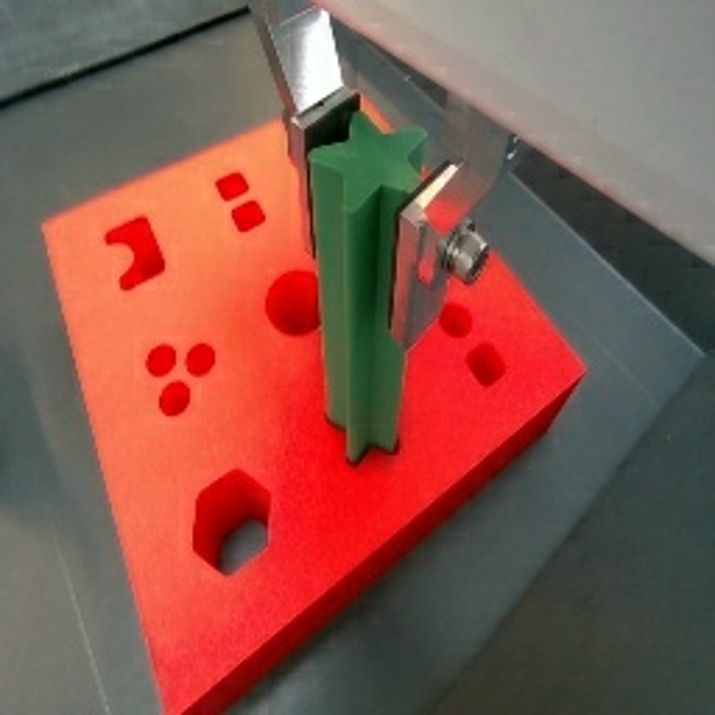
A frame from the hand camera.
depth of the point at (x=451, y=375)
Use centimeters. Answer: That's 22.8 centimeters.
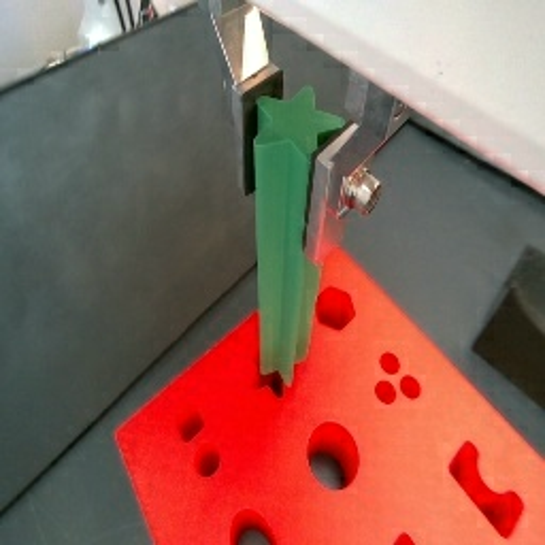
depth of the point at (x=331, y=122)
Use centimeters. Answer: That's 12.4 centimeters.
